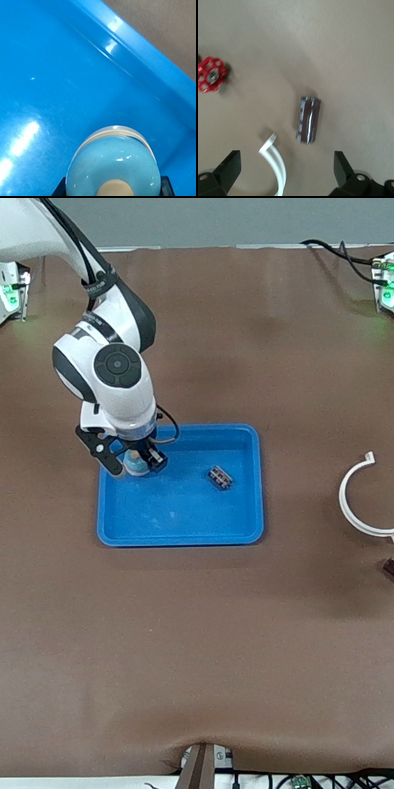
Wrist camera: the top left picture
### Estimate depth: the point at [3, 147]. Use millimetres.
about 191 mm

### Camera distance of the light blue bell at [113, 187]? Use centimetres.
about 11.4 cm

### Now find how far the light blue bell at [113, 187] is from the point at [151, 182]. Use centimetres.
about 2.2 cm

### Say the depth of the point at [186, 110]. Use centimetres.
about 15.5 cm

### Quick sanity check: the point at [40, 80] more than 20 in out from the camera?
no

